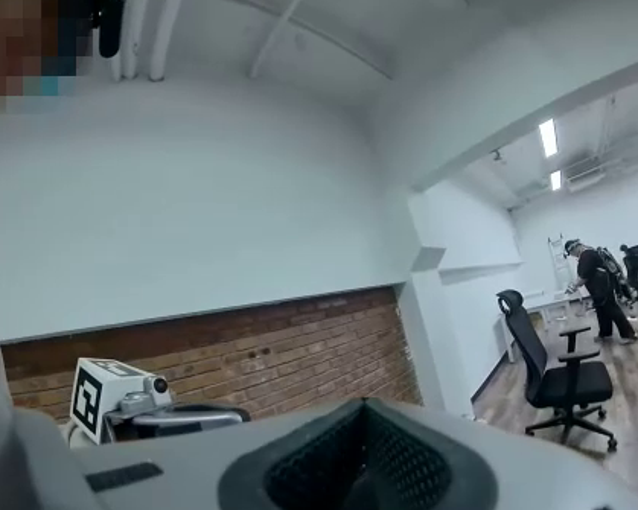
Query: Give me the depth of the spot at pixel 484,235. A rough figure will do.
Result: approx. 308cm
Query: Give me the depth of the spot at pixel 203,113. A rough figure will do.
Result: approx. 123cm
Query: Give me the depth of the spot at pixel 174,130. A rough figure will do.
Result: approx. 111cm
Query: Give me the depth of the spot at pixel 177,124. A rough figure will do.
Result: approx. 113cm
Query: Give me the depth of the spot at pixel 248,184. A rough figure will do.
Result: approx. 124cm
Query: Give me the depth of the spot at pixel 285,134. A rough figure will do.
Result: approx. 151cm
